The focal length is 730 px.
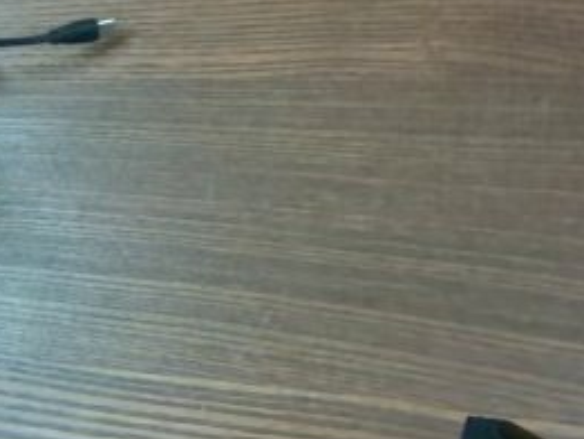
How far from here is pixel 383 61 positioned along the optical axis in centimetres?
28.7

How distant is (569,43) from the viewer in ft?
0.93

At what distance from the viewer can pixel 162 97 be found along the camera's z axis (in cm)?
29.3

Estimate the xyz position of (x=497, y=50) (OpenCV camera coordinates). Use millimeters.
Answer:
(72, -62, 284)

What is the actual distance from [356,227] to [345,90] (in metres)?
0.05

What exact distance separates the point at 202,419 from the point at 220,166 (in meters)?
0.10

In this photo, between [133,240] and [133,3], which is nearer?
[133,240]

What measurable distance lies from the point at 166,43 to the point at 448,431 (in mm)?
179

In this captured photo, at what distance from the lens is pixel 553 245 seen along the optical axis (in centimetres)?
26.9

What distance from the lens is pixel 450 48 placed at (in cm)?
28.6

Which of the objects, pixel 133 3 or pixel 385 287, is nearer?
pixel 385 287

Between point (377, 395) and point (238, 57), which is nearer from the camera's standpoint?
point (377, 395)

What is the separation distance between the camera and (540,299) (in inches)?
10.48

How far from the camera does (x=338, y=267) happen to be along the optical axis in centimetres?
27.4

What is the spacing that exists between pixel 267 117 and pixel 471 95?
73 mm

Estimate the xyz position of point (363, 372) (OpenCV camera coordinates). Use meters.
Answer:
(0.023, 0.053, 0.266)

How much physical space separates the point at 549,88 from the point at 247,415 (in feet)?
0.52

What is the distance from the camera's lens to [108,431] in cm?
26.9

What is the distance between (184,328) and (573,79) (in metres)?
0.16

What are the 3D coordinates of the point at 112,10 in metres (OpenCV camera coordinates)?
(-0.077, -0.091, 0.304)

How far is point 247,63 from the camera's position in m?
0.29
